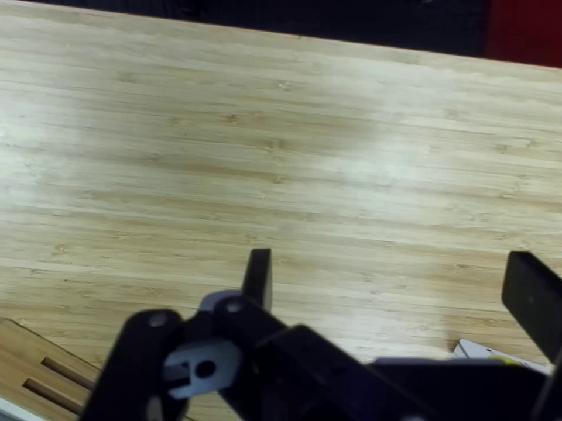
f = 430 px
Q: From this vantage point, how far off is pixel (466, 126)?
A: about 30.8 cm
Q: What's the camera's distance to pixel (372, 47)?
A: about 29.6 cm
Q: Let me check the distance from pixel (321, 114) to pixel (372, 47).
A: about 5.8 cm
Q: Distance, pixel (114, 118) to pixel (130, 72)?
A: about 3.5 cm
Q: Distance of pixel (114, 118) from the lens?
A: about 31.9 cm
